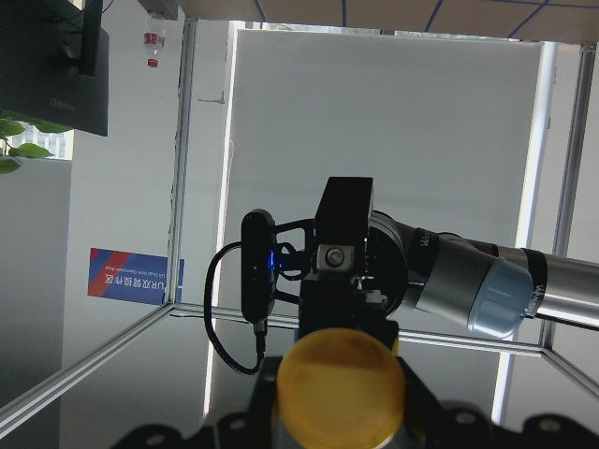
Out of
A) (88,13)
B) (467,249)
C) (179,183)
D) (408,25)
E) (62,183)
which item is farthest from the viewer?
(62,183)

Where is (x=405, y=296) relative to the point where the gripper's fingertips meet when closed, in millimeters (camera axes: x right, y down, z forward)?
(88, 11, 258)

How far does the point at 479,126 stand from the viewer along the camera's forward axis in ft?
7.96

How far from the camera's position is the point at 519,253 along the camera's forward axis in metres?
0.52

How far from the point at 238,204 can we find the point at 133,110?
816mm

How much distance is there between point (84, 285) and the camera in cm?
264.3

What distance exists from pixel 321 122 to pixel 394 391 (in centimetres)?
245.9

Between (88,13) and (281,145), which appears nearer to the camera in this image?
(88,13)

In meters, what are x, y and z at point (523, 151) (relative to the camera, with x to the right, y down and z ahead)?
(1.232, -0.408, 2.411)

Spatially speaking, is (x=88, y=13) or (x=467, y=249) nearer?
(x=467, y=249)

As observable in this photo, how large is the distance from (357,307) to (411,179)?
2.36 m

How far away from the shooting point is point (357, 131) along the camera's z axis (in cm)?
249.7

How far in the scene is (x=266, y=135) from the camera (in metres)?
2.55

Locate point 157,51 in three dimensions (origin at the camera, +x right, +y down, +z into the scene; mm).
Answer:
(-453, -545, 1372)

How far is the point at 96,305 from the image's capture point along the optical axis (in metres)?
2.64

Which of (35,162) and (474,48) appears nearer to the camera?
(474,48)

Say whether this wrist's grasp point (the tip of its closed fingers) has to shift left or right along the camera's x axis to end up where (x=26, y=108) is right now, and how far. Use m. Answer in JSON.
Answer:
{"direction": "left", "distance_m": 0.645}

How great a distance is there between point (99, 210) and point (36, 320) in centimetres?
85.4

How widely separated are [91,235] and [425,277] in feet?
8.55

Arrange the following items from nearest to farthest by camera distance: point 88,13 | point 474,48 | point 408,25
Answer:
1. point 88,13
2. point 408,25
3. point 474,48

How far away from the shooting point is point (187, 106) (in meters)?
1.35

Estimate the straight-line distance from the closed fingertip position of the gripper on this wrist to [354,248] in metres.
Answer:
0.09

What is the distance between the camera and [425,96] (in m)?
2.44

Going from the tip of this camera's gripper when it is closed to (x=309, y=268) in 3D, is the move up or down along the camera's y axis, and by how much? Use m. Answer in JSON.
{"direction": "up", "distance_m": 0.024}

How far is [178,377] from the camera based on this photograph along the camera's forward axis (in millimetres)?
2590

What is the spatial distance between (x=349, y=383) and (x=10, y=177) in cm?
317.2

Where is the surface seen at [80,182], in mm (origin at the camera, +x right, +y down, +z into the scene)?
(-1320, -250, 2604)
